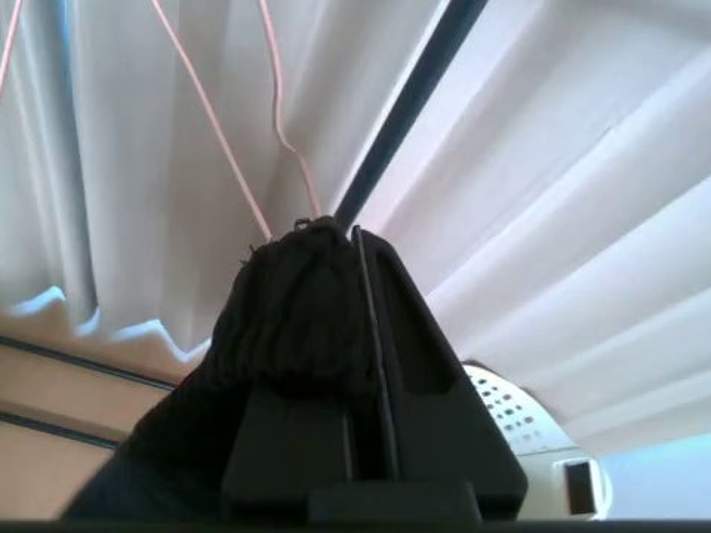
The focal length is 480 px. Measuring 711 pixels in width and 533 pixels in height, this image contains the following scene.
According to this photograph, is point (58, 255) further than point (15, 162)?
Yes

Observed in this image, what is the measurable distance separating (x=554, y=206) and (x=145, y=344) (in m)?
1.021

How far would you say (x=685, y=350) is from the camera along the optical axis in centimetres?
92.6

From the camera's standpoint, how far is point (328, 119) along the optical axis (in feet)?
2.104

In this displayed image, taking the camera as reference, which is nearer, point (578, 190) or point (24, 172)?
point (578, 190)

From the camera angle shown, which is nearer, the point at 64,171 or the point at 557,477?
the point at 64,171

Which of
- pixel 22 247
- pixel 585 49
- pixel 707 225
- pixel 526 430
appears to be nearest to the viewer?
pixel 585 49

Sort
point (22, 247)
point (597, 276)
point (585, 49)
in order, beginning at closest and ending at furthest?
1. point (585, 49)
2. point (597, 276)
3. point (22, 247)

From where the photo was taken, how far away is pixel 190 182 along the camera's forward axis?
766mm

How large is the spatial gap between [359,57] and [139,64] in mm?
290

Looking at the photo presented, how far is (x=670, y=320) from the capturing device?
33.74 inches

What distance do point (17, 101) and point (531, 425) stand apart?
48.84 inches

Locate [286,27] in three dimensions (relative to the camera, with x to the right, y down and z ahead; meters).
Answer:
(-0.080, -0.276, 0.549)

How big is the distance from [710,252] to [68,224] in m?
1.022

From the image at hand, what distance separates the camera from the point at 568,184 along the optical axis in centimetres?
64.8

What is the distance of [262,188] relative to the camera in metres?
0.802

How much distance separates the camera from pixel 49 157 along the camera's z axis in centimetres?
70.4

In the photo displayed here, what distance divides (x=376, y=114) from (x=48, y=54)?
16.32 inches

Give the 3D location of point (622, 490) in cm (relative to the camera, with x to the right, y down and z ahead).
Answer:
(68.6, 58.0, 131.3)

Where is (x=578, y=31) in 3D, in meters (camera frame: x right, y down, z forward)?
(0.225, -0.240, 0.514)

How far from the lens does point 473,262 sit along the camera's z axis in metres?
0.797

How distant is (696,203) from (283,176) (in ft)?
1.814

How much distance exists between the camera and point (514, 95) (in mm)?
589
